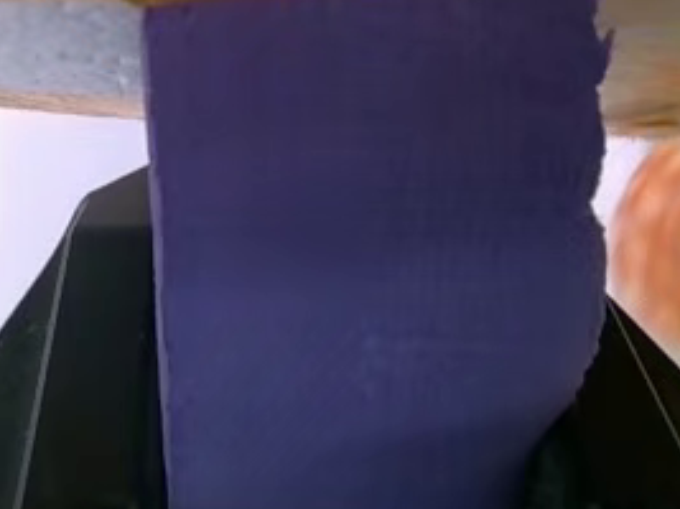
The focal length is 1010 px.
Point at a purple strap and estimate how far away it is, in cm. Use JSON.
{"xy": [375, 316], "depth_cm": 6.0}
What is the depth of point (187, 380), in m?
0.061
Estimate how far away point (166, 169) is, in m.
0.059
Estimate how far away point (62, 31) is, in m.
0.070
